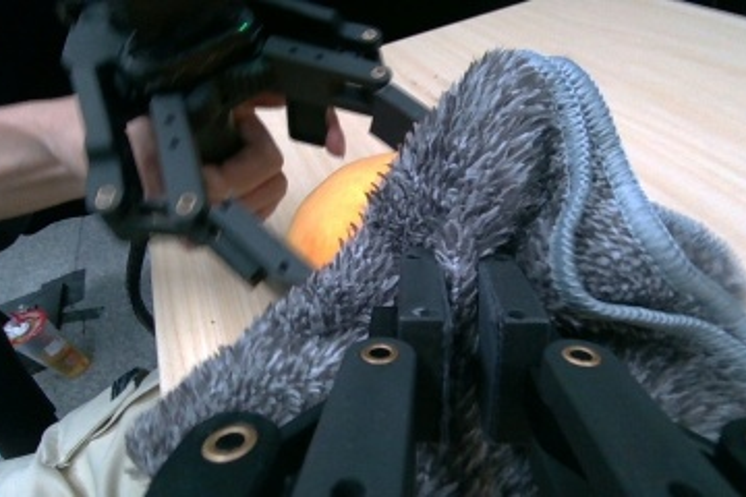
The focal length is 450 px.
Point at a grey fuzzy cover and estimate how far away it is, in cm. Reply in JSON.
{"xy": [510, 177], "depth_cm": 8.3}
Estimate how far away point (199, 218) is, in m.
0.133
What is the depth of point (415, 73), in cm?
46.2
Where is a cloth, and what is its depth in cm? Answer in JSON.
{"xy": [79, 466], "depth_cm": 26.9}
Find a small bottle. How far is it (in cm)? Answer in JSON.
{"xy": [38, 340], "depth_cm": 97.1}
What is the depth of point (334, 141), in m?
0.198
